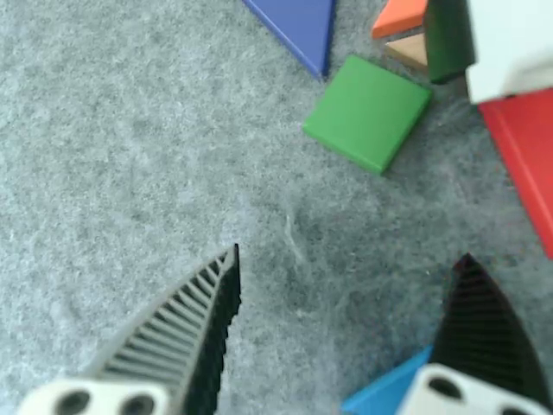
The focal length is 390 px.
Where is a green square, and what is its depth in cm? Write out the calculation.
Pixel: (367, 111)
Endpoints: (340, 153), (392, 72)
Size in the image = √((392 − 340)² + (153 − 72)²) = 96 px
Physical size ≈ 3.5 cm
Depth = focal length × physical size ÷ size in the image = 390 × 3.5 ÷ 96 = 14.2 cm
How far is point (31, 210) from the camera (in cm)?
18.6
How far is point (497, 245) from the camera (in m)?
0.13
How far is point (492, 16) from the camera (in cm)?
9.1
